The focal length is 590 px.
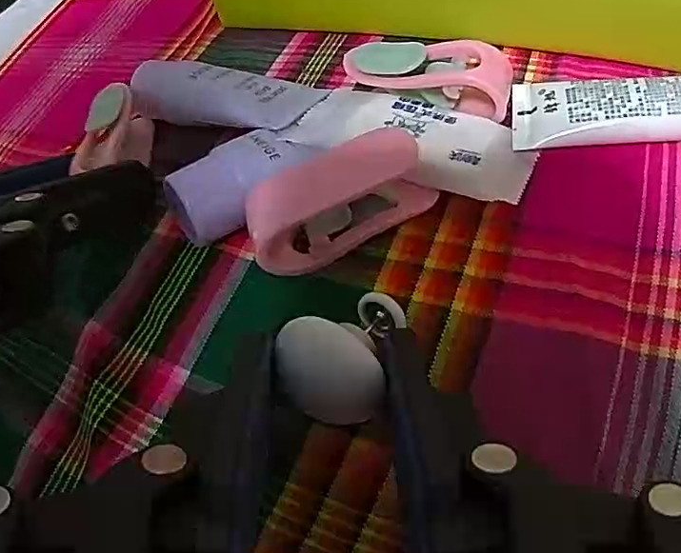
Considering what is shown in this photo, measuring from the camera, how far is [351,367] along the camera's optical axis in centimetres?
11.5

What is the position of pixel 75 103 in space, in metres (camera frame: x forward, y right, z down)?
(0.240, -0.122, -0.076)

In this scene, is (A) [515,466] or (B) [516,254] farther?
(B) [516,254]

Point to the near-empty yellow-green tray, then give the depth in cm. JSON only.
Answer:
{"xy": [564, 7], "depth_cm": 16.2}

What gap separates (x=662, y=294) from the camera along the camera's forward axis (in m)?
0.127

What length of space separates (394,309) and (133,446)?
2.96 inches

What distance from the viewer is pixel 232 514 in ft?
0.243

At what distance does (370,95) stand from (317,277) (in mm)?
60

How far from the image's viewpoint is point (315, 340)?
118 millimetres

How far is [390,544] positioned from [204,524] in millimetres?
56

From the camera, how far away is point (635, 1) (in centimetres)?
14.8

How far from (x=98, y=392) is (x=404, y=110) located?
0.120 metres

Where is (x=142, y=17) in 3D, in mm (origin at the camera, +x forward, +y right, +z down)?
(271, -104, -133)

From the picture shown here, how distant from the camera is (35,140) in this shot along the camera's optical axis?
0.233 meters

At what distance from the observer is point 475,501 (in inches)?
3.03

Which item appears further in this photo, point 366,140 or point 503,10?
point 503,10

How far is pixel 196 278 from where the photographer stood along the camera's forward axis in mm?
166

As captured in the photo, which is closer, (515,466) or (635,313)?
(515,466)
